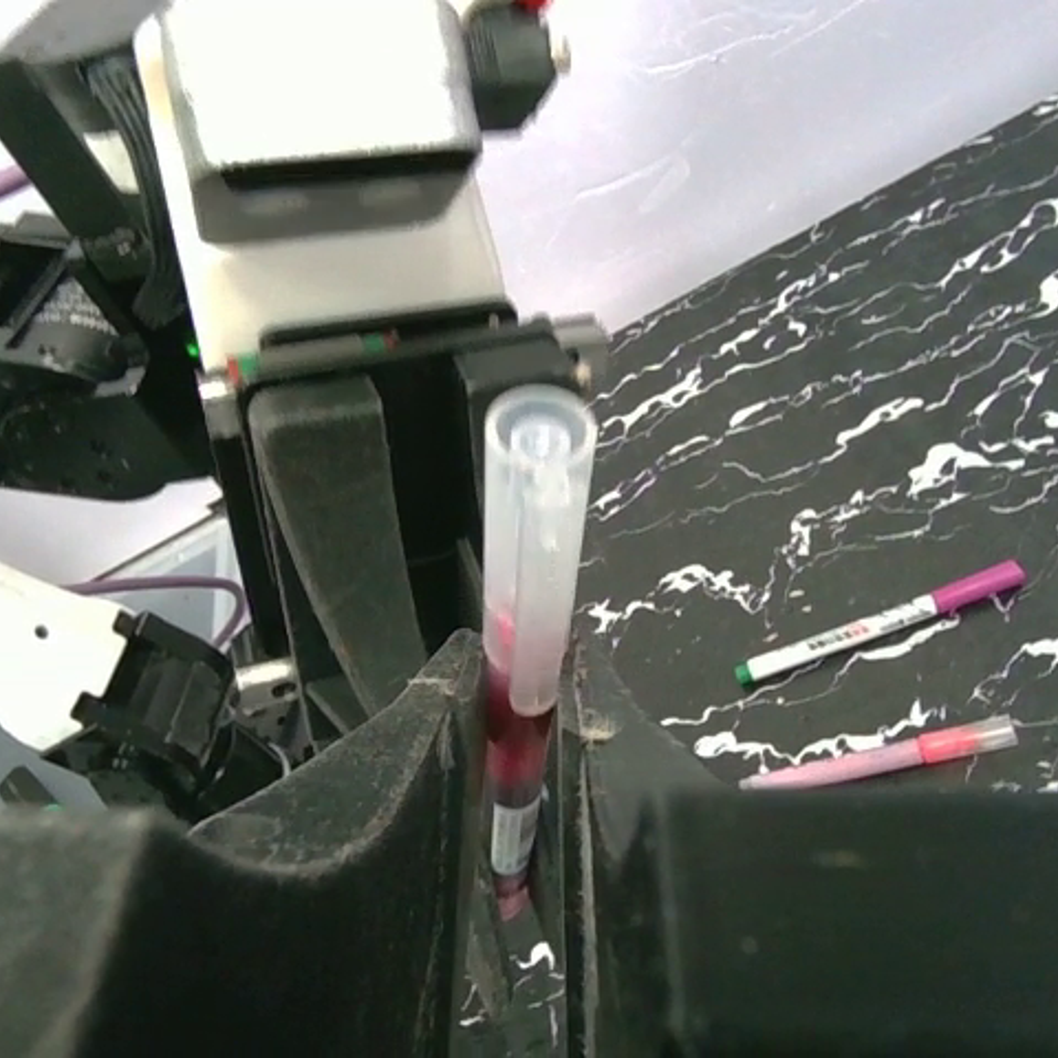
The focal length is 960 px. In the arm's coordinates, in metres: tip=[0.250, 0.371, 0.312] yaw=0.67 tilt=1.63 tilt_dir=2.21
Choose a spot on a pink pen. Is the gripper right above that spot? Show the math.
Pink pen: pixel (986, 737)
Spot straight below the gripper: below the picture
Gap right in the picture ≈ 0.077 m
Gap up in the picture ≈ 0.126 m
Picture right, in the arm's axes = (cos(yaw), sin(yaw)) = (cos(0.67), sin(0.67)) = (0.784, 0.621)
Picture up, in the arm's axes = (-sin(yaw), cos(yaw)) = (-0.621, 0.784)
Move = gap right × picture right + gap up × picture up = 0.077 × (0.784, 0.621) + 0.126 × (-0.621, 0.784) = (-0.018, 0.147) m
Target = tip + move = (0.250, 0.371) + (-0.018, 0.147) = (0.232, 0.518) m
Length of the move = √((-0.018)² + 0.147²) = 0.148 m
Lined up (within 0.02 m)? 0.148 ≥ 0.02, so no
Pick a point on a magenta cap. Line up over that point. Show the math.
Magenta cap: pixel (999, 578)
Spot straight below the gripper: below the picture
Gap right in the picture ≈ 0.106 m
Gap up in the picture ≈ 0.201 m
Picture right, in the arm's axes = (cos(yaw), sin(yaw)) = (cos(0.67), sin(0.67)) = (0.784, 0.621)
Picture up, in the arm's axes = (-sin(yaw), cos(yaw)) = (-0.621, 0.784)
Move = gap right × picture right + gap up × picture up = 0.106 × (0.784, 0.621) + 0.201 × (-0.621, 0.784) = (-0.042, 0.223) m
Target = tip + move = (0.250, 0.371) + (-0.042, 0.223) = (0.208, 0.594) m
Length of the move = √((-0.042)² + 0.223²) = 0.227 m
Already lined up (within 0.02 m)? 0.227 ≥ 0.02, so no
